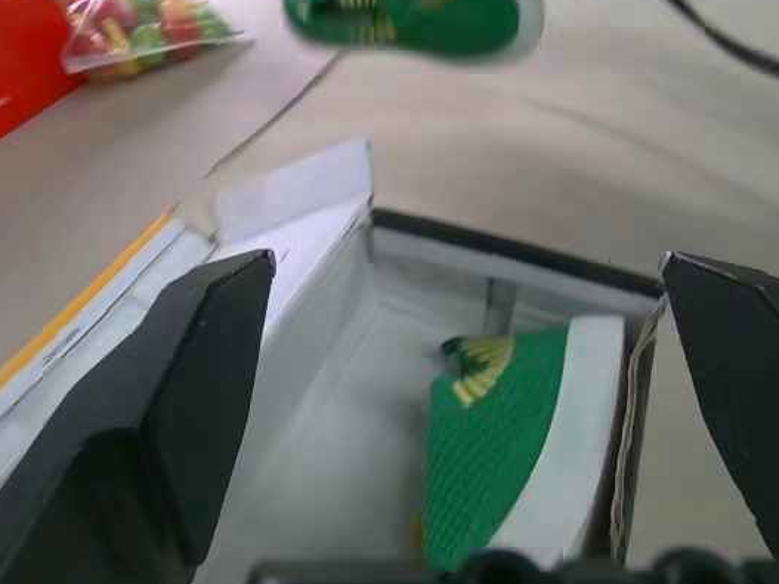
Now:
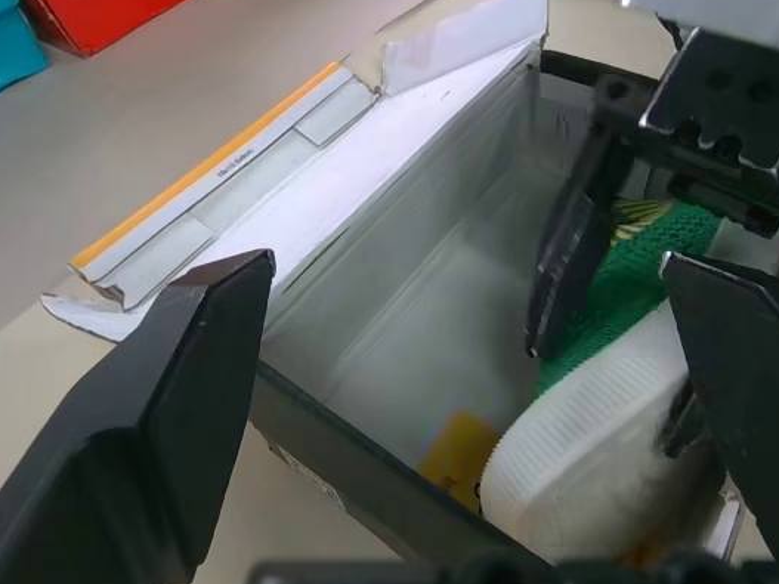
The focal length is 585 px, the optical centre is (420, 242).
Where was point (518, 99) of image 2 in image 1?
[356, 254]
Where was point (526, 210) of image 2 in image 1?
[380, 353]
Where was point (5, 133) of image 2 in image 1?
out of view
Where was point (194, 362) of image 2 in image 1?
on the gripper
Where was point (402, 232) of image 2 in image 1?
[258, 410]
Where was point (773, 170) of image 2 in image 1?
moved
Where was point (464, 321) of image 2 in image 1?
[334, 486]
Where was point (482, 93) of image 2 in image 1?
[321, 260]
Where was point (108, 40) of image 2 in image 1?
out of view
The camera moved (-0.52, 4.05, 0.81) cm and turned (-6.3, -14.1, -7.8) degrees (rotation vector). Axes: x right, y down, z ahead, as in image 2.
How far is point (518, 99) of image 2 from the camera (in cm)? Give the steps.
Match in image 1: (356, 254)
Lens distortion: small
With the camera's turn undone = (356, 254) rotated by (6.3, 14.1, 7.8) degrees = (504, 190)
Disparity in y = 190 - 99 = 91 px
Pixels from centre = 190 - 242 = -52 px
Depth = (focal length * move down - pixels from centre * move ahead) / disparity = (585 * 4.05 - (-52) * 0.81) / 91 = (2369.25 - (-42.12)) / 91 = 2411.37 / 91 = 26.5 cm
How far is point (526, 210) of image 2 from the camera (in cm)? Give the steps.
Match in image 1: (380, 353)
Lens distortion: small
With the camera's turn undone = (380, 353) rotated by (6.3, 14.1, 7.8) degrees = (514, 292)
Disparity in y = 292 - 210 = 82 px
Pixels from centre = 292 - 242 = 50 px
Depth = (focal length * move down - pixels from centre * move ahead) / disparity = (585 * 4.05 - 50 * 0.81) / 82 = (2369.25 - 40.5) / 82 = 2328.75 / 82 = 28.4 cm
